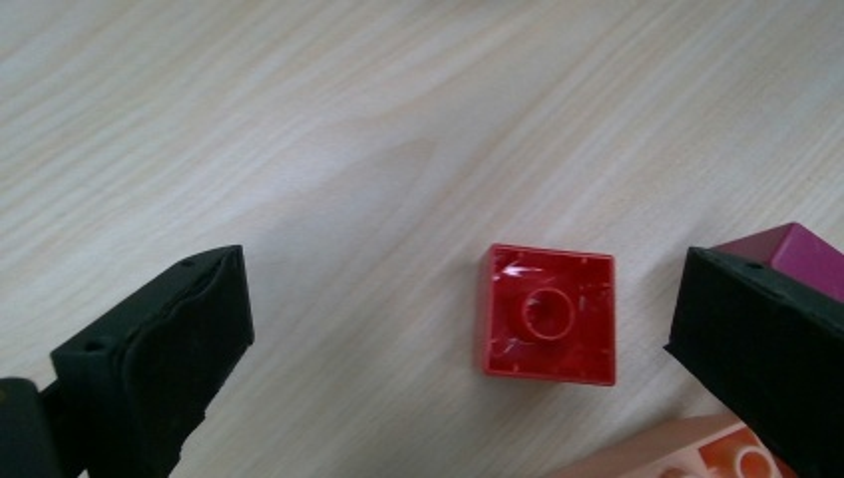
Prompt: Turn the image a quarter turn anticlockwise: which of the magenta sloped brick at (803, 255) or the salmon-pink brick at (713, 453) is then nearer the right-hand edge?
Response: the salmon-pink brick

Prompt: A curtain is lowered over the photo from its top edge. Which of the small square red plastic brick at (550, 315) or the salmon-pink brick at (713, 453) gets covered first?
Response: the small square red plastic brick

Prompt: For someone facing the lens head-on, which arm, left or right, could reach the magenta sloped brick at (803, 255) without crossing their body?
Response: left

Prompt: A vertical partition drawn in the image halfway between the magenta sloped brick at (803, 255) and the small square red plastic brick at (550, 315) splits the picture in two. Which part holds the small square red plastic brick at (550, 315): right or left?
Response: left

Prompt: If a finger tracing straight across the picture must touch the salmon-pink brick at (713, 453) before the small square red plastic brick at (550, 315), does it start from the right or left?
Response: right

